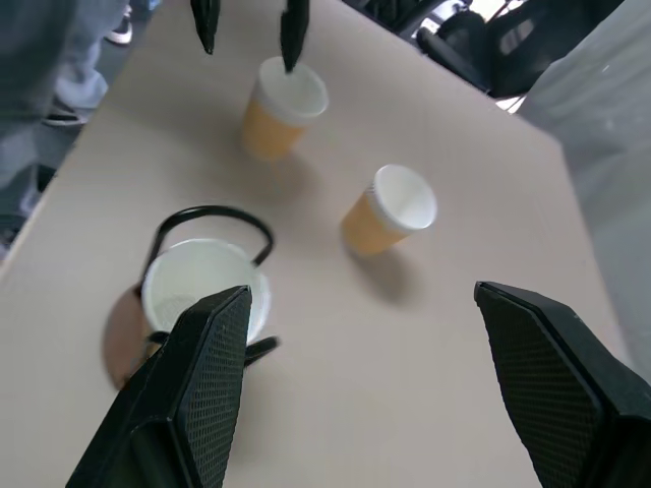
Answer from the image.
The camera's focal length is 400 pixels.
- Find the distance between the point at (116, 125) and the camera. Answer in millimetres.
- 360 mm
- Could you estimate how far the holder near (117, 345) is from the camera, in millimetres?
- 270 mm
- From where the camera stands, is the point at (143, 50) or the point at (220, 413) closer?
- the point at (220, 413)
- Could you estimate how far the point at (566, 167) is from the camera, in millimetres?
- 858 mm
